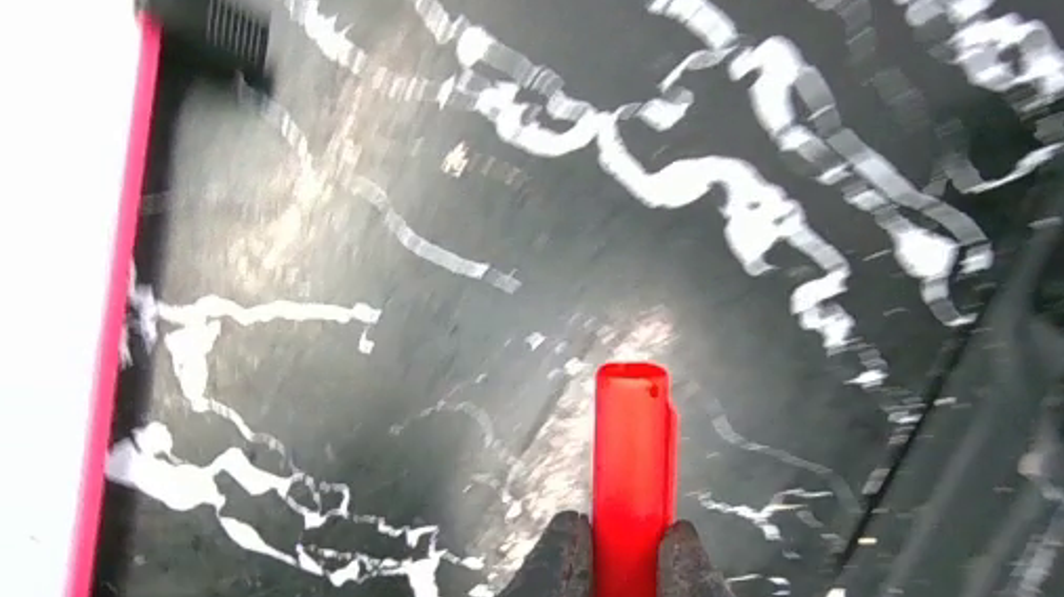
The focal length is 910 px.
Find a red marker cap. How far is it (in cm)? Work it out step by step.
Pixel: (631, 478)
Opposite edges: (591, 498), (676, 498)
Size in pixels = 676 − 591 = 85 px
Actual size ≈ 1.3 cm
Distance from the camera = focal length × actual size / size in pixels = 910 × 1.3 / 85 = 13.9 cm
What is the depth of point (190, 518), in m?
0.233
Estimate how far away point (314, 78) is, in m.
0.239
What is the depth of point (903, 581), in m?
0.298
